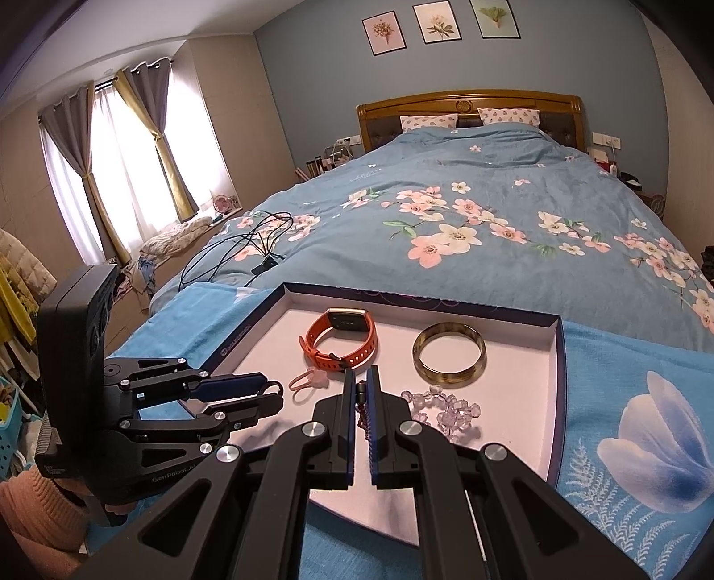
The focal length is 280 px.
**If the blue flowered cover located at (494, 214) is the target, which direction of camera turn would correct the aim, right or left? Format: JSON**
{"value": "right"}

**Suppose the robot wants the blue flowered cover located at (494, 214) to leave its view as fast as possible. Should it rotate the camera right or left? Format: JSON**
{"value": "left"}

